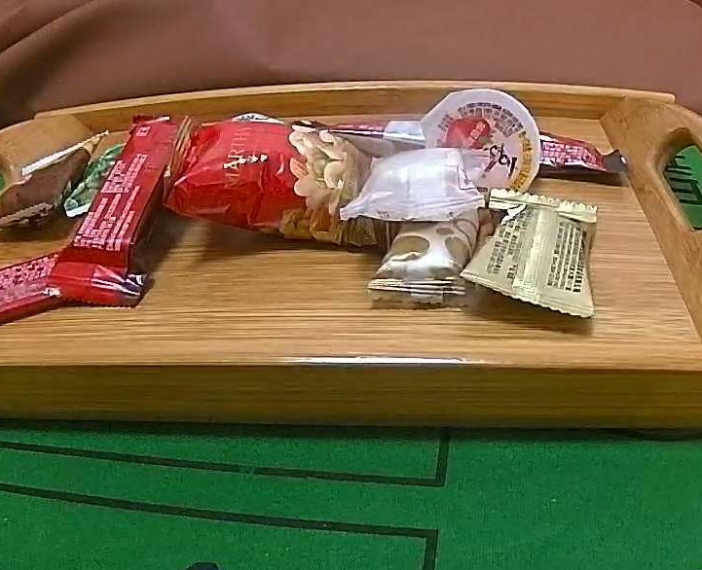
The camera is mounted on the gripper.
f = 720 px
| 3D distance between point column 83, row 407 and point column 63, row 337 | 1.7 inches. |
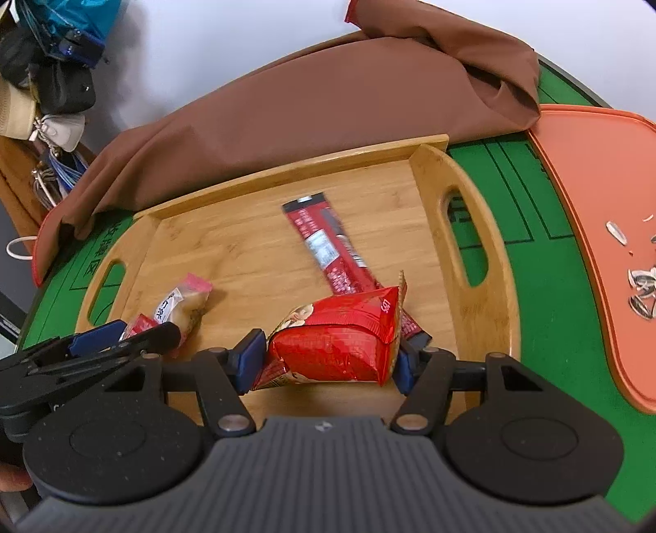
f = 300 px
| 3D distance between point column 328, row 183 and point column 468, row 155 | 5.7 inches. |
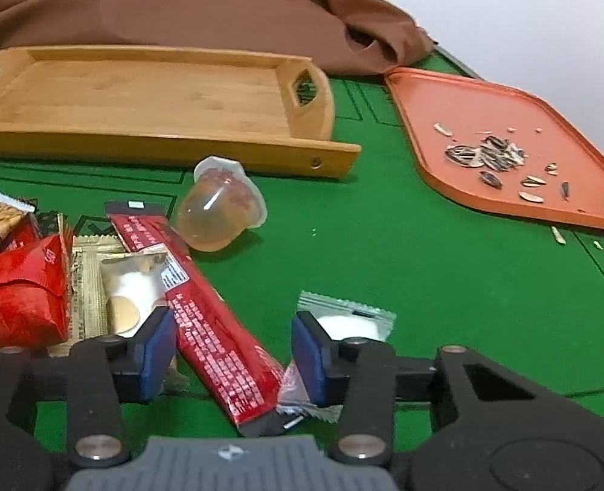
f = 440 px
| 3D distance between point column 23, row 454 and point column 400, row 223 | 10.6 inches. |
